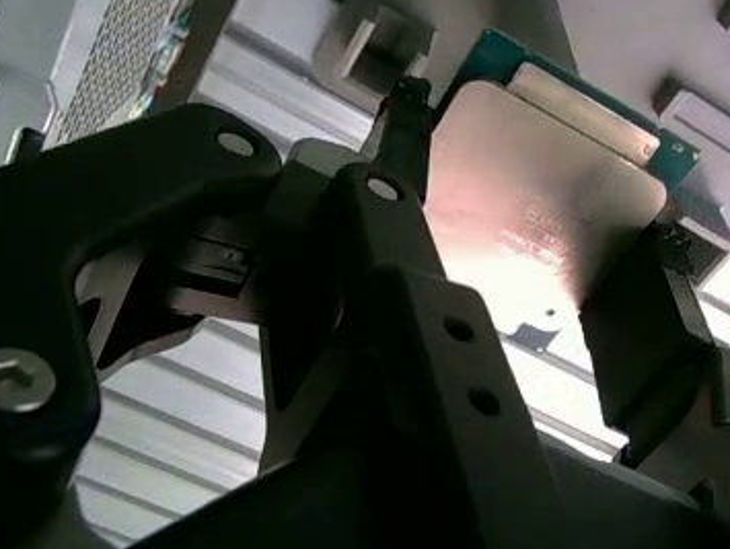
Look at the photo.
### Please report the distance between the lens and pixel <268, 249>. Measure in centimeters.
10.7

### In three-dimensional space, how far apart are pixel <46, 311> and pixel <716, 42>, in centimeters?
34.1

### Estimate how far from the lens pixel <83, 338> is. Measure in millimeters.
75

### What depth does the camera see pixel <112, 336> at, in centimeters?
10.3

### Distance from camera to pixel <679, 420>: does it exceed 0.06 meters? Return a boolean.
True

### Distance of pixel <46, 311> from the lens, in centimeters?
7.5

